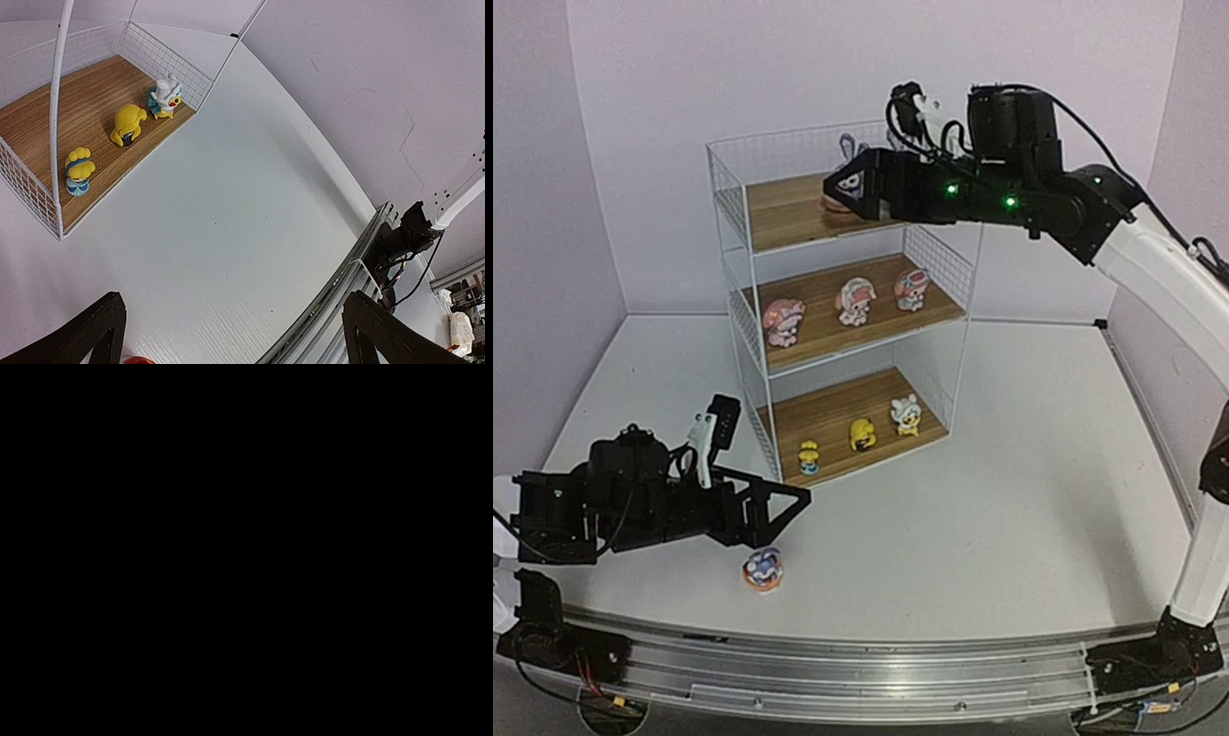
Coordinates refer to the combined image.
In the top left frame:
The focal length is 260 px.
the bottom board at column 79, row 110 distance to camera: 301 millimeters
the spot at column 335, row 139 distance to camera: 714 millimeters
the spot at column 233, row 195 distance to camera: 382 millimeters
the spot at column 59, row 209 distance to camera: 170 millimeters
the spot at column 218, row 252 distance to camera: 313 millimeters
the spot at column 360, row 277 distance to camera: 417 millimeters
